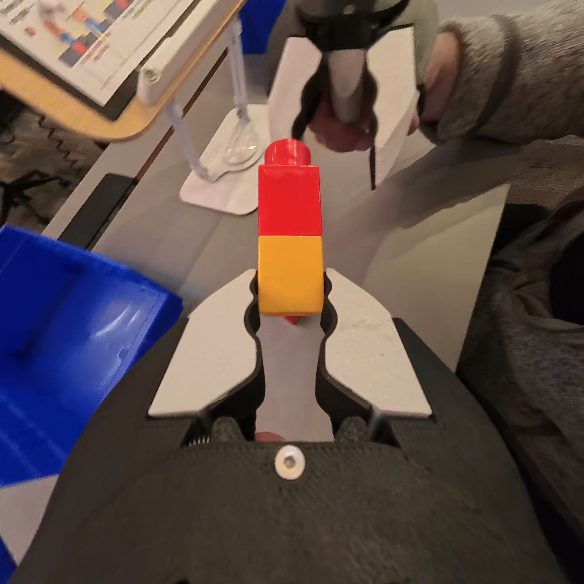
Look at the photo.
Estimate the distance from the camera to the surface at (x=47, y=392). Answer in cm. 35.1
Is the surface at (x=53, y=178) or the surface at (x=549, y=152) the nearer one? surface at (x=549, y=152)
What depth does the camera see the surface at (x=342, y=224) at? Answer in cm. 31.9
